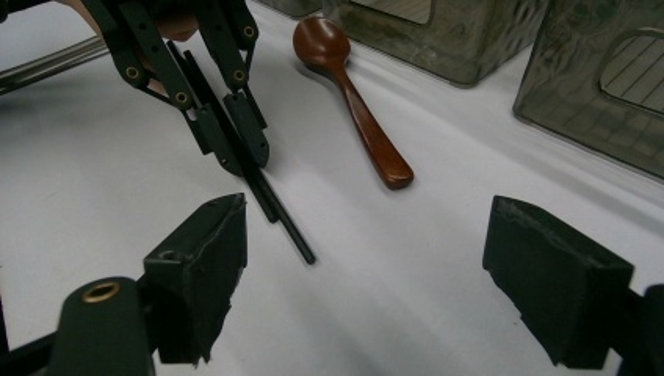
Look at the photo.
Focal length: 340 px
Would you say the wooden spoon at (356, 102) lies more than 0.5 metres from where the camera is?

no

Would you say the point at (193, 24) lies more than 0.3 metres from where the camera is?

no

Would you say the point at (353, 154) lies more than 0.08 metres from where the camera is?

yes

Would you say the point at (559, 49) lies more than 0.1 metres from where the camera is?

yes

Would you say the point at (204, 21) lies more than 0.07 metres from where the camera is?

yes

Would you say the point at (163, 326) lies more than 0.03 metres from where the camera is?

yes

